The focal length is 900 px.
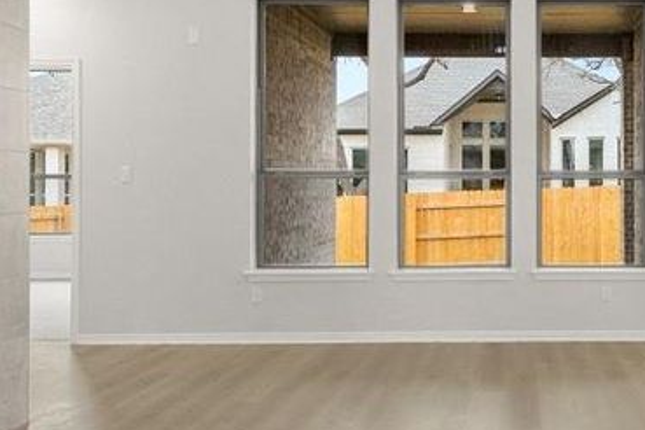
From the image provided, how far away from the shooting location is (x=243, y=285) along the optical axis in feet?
21.6

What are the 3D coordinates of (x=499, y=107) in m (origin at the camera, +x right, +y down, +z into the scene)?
(1.31, -0.80, 6.52)

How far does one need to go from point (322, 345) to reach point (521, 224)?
5.36ft

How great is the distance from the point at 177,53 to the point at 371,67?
135 centimetres

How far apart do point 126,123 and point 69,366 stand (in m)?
1.71

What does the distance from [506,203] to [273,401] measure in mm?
2465

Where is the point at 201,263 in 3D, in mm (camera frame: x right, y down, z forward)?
(-805, 331, 6609)

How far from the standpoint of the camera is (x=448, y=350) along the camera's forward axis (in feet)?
19.7

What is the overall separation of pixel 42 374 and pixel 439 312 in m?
2.52

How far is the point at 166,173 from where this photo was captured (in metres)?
6.63

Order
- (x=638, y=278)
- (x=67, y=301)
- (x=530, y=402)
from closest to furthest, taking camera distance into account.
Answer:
(x=530, y=402) → (x=638, y=278) → (x=67, y=301)

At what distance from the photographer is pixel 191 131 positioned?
6.59 m

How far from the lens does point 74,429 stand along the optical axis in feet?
14.8

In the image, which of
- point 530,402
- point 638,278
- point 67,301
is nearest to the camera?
point 530,402

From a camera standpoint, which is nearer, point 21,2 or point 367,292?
point 21,2

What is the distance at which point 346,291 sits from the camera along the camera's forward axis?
6466 mm

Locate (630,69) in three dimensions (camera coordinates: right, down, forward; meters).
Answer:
(2.25, -1.08, 6.28)

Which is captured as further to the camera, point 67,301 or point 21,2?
point 67,301

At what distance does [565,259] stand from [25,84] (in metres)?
3.73

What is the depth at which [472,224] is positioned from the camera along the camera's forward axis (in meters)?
6.50

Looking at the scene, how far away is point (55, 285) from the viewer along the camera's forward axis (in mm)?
10936

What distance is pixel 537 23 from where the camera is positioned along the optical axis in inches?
250

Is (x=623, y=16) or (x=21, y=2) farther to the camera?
(x=623, y=16)
